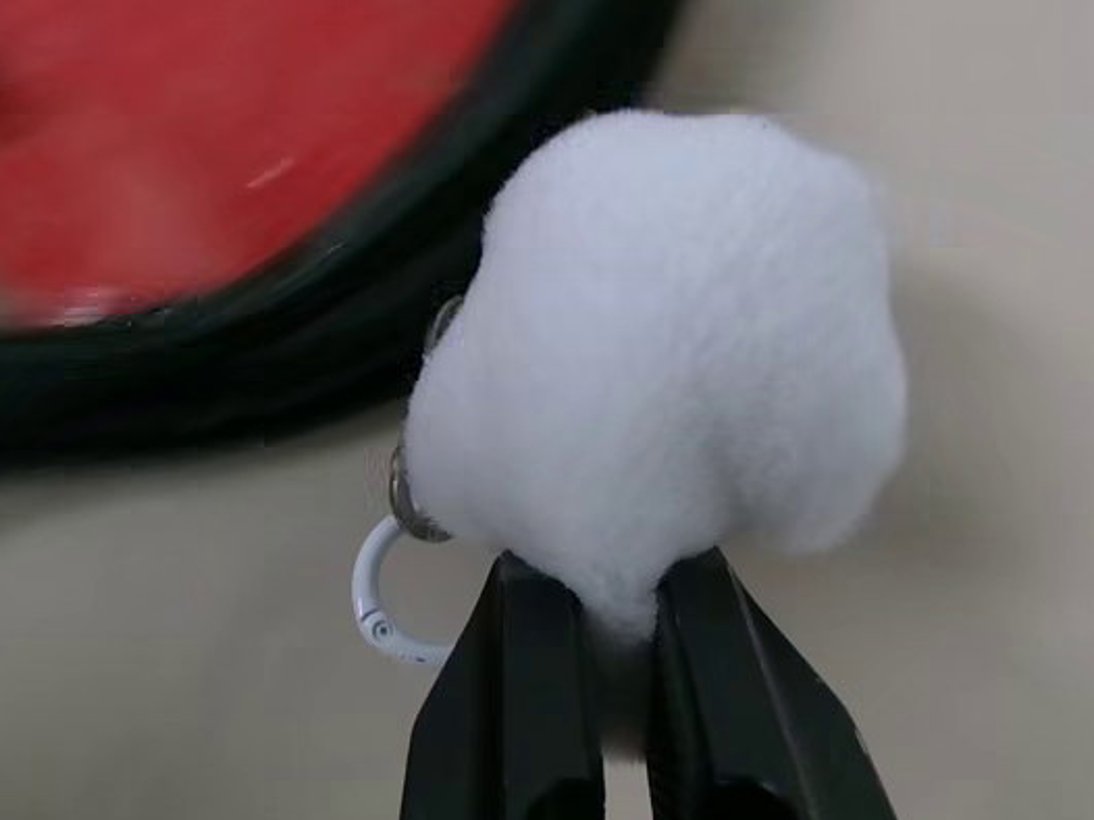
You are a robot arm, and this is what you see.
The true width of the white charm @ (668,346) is 4.5 centimetres.
